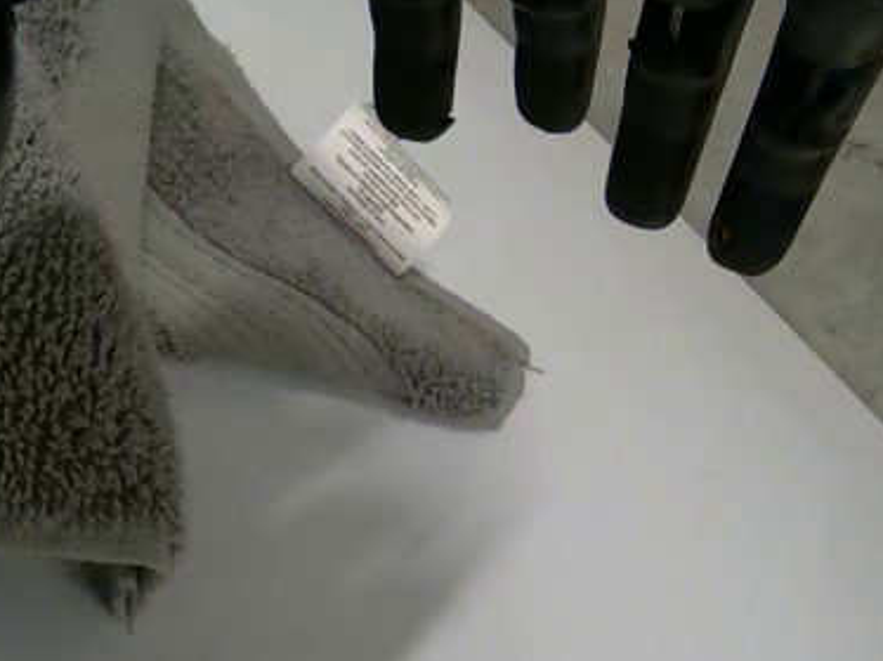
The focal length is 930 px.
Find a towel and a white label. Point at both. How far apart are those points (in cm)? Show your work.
Towel: pixel (220, 230), depth ~ 25.2 cm
White label: pixel (378, 187), depth ~ 28.6 cm
Gap across the image ~ 4.8 cm
Depth gap = 28.6 - 25.2 = 3.4 cm
Total distance = sqrt(gap across the image**2 + depth gap**2) = sqrt(4.8**2 + 3.4**2) = 5.9 cm
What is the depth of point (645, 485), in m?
0.327
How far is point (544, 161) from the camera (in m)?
0.513
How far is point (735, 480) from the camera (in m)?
0.389
